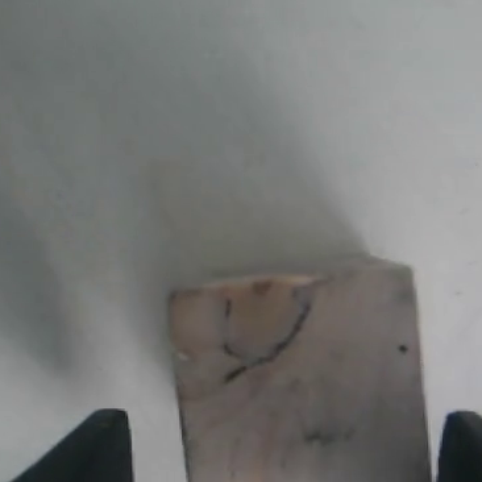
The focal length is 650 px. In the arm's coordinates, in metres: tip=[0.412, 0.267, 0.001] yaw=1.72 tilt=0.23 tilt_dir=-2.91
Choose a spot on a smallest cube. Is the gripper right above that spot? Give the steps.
Smallest cube: at (302, 408)
Going straight down, the gripper lands at: (280, 449)
Gap right in the image ≈ 0.003 m
Gap up in the image ≈ 0.014 m
Image right, in the arm's axes = (cos(yaw), sin(yaw)) = (cos(1.72), sin(1.72)) = (-0.149, 0.989)
Image up, in the arm's axes = (-sin(yaw), cos(yaw)) = (-0.989, -0.149)
Move = gap right · image right + gap up · image up = 0.003 · (-0.149, 0.989) + 0.014 · (-0.989, -0.149) = (-0.014, 0.001) m
New position = tip + move = (0.412, 0.267) + (-0.014, 0.001) = (0.398, 0.268) m
Distance to move = √((-0.014)² + 0.001²) = 0.014 m
Lined up (within 0.02 m)? 0.014 < 0.02, so yes
